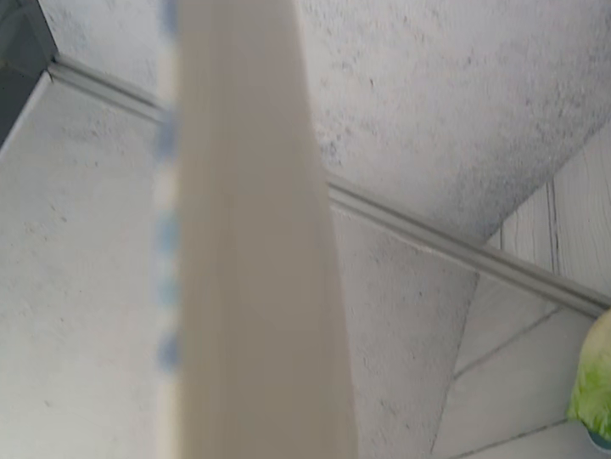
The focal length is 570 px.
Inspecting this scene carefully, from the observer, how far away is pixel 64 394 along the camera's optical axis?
0.695 metres

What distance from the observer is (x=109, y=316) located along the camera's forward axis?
0.736 meters

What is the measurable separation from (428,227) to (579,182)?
21.8cm

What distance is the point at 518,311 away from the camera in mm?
820

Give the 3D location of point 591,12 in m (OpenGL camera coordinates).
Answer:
(0.240, 0.163, -0.507)

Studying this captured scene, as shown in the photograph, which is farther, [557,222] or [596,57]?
[557,222]

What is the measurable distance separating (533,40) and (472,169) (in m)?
0.195

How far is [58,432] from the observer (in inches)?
26.72

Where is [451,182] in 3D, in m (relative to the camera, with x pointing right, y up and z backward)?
(0.190, 0.050, -0.756)

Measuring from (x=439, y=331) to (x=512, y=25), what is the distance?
396mm

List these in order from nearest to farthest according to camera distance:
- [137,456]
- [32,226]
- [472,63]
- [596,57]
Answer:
[596,57], [472,63], [137,456], [32,226]

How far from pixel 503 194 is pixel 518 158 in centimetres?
6.9

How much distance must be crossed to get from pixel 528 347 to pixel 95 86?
0.698m

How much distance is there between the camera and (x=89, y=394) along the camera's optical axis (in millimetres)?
699

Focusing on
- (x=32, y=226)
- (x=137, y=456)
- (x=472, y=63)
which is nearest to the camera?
(x=472, y=63)

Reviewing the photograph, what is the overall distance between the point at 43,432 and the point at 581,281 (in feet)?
2.475

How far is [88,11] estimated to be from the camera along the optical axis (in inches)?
28.92

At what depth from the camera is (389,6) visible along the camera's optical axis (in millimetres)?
575

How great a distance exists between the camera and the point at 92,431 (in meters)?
0.684

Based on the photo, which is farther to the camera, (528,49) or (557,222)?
(557,222)

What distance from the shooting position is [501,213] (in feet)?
2.525

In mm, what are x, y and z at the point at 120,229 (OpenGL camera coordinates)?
(-249, -6, -779)
